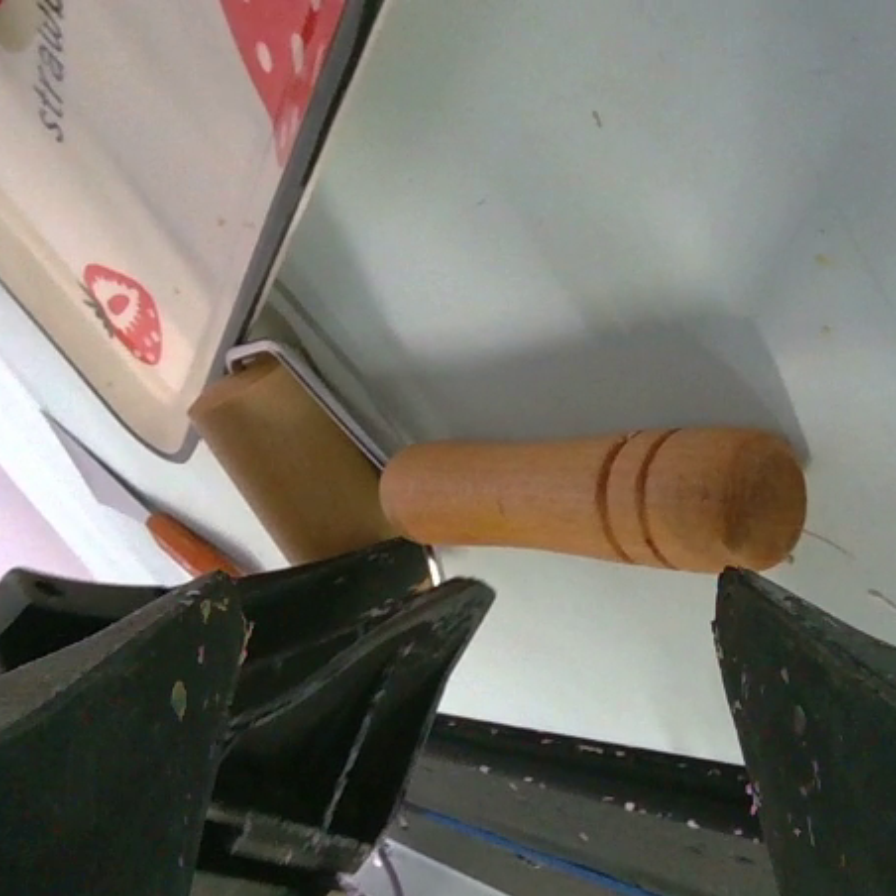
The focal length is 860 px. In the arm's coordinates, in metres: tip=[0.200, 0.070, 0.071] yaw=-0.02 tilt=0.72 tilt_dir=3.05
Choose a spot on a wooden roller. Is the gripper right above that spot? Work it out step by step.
Wooden roller: pixel (587, 498)
Going straight down, the gripper lands at: (624, 442)
Offset right in the image: about -0.002 m
Offset up in the image: about -0.010 m
Image right, in the arm's axes = (cos(yaw), sin(yaw)) = (cos(-0.02), sin(-0.02)) = (1.000, -0.020)
Image up, in the arm's axes = (-sin(yaw), cos(yaw)) = (0.020, 1.000)
Move = offset right * image right + offset up * image up = -0.002 * (1.000, -0.020) + (-0.010) * (0.020, 1.000) = (-0.002, -0.010) m
New position = tip + move = (0.200, 0.070) + (-0.002, -0.010) = (0.198, 0.060) m
Length of the move = sqrt((-0.002)^2 + (-0.010)^2) = 0.010 m
Lined up (within 0.02 m)? 0.010 < 0.02, so yes
